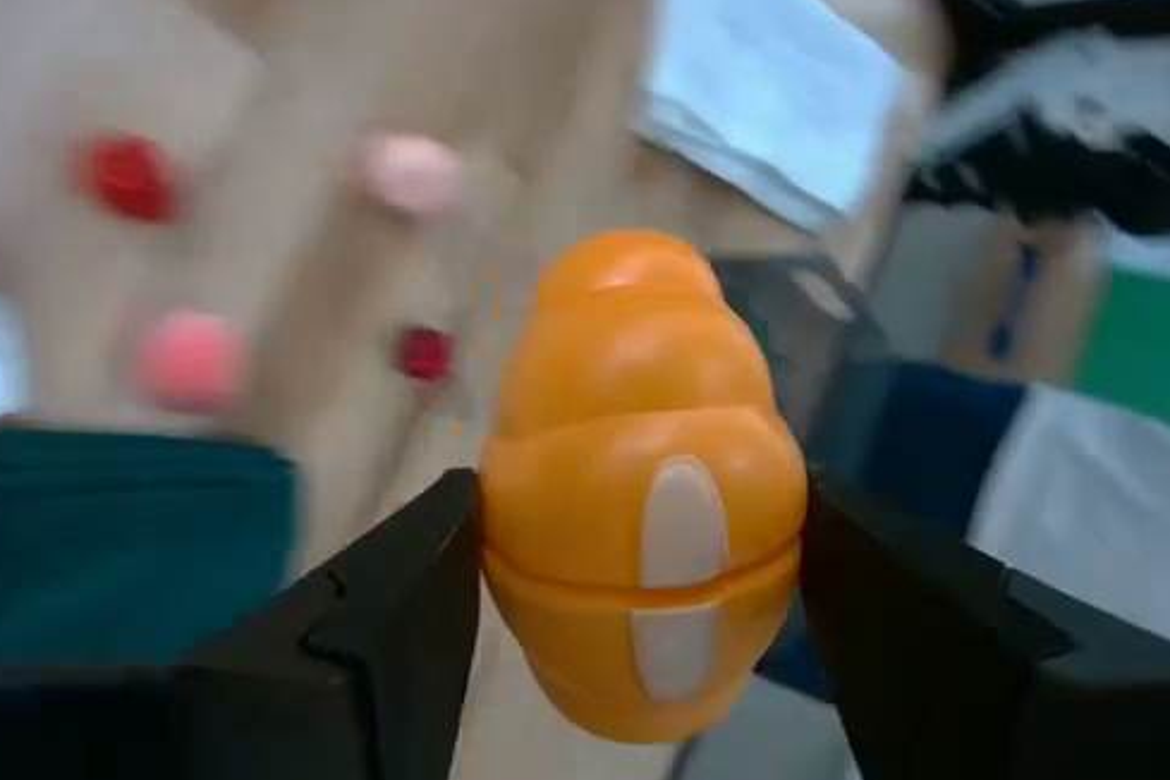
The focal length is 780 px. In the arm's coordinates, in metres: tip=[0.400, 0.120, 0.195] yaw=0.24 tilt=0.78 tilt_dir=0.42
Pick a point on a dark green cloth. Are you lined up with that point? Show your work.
Dark green cloth: at (68, 546)
Going straight down, the gripper lands at: (653, 511)
Gap right in the picture ≈ -0.040 m
Gap up in the picture ≈ -0.059 m
Picture right, in the arm's axes = (cos(yaw), sin(yaw)) = (cos(0.24), sin(0.24)) = (0.971, 0.238)
Picture up, in the arm's axes = (-sin(yaw), cos(yaw)) = (-0.238, 0.971)
Move = gap right * picture right + gap up * picture up = -0.040 * (0.971, 0.238) + (-0.059) * (-0.238, 0.971) = (-0.025, -0.067) m
Target = tip + move = (0.400, 0.120) + (-0.025, -0.067) = (0.375, 0.053) m
Distance to move = sqrt((-0.025)^2 + (-0.067)^2) = 0.072 m
Lined up (within 0.02 m)? 0.072 >= 0.02, so no
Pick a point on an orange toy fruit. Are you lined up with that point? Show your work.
Orange toy fruit: at (642, 467)
Going straight down, the gripper lands at: (653, 511)
Gap right in the picture ≈ -0.016 m
Gap up in the picture ≈ 0.013 m
Picture right, in the arm's axes = (cos(yaw), sin(yaw)) = (cos(0.24), sin(0.24)) = (0.971, 0.238)
Picture up, in the arm's axes = (-sin(yaw), cos(yaw)) = (-0.238, 0.971)
Move = gap right * picture right + gap up * picture up = -0.016 * (0.971, 0.238) + 0.013 * (-0.238, 0.971) = (-0.019, 0.009) m
Target = tip + move = (0.400, 0.120) + (-0.019, 0.009) = (0.381, 0.129) m
Distance to move = sqrt((-0.019)^2 + 0.009^2) = 0.021 m
Lined up (within 0.02 m)? 0.021 >= 0.02, so no
